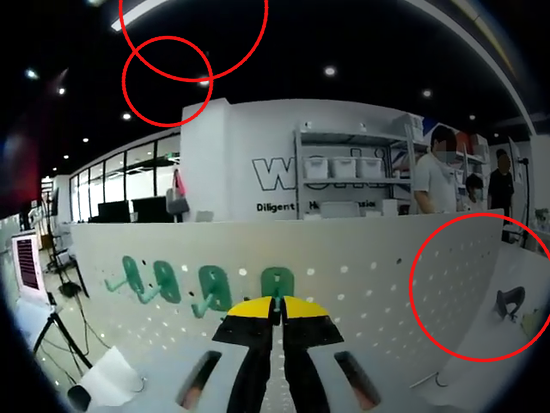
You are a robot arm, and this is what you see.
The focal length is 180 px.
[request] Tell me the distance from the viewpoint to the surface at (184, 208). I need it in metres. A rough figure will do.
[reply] 2.2 m
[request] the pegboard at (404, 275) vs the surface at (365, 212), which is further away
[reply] The surface at (365, 212)
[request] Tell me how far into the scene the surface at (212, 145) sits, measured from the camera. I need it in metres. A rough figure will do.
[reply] 2.2 m
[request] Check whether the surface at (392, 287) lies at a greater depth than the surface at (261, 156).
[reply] No
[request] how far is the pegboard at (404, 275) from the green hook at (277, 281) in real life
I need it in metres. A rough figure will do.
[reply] 0.1 m
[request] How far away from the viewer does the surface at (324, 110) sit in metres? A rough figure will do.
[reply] 2.4 m
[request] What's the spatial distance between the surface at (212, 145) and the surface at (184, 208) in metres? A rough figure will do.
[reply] 0.9 m
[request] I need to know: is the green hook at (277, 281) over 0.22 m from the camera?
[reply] No
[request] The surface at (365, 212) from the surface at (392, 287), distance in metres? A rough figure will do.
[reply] 2.2 m
